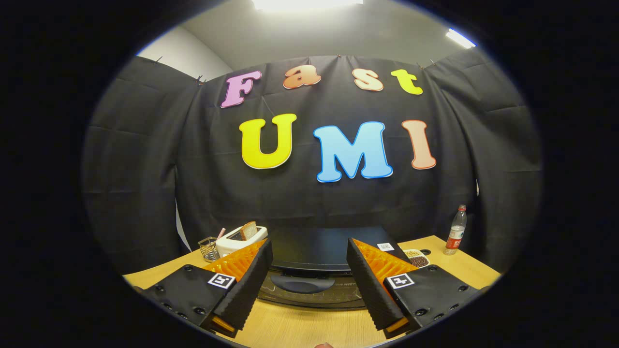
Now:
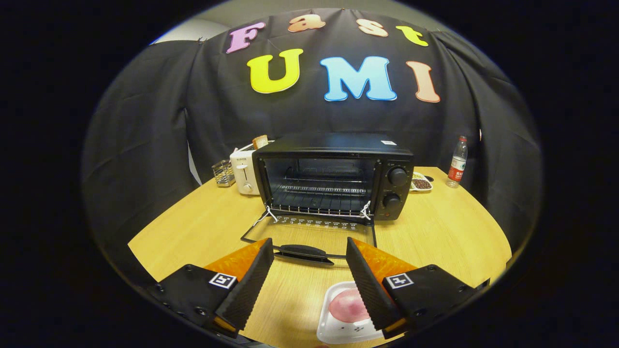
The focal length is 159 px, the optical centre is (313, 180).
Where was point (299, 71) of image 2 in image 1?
[292, 144]
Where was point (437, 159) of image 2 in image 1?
[433, 225]
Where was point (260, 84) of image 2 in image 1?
[251, 156]
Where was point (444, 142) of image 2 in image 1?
[440, 207]
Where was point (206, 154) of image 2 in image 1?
[195, 222]
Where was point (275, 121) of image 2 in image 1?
[266, 201]
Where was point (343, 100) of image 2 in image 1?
[336, 181]
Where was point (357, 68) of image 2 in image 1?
[351, 140]
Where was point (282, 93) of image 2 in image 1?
[273, 170]
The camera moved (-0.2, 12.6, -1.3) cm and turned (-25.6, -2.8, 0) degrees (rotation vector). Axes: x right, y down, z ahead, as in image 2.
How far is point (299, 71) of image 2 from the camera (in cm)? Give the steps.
Match in image 1: (292, 144)
Lens distortion: too large to triangulate
Estimated depth ≈ 60.5 cm
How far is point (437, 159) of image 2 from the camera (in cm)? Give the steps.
Match in image 1: (433, 225)
Lens distortion: too large to triangulate
Estimated depth ≈ 67.4 cm
